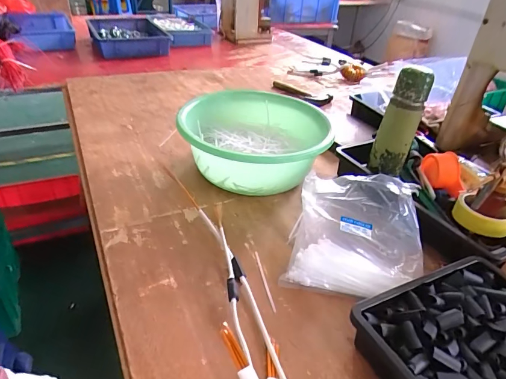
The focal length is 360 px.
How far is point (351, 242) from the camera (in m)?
0.551
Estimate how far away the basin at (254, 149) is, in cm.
77.4
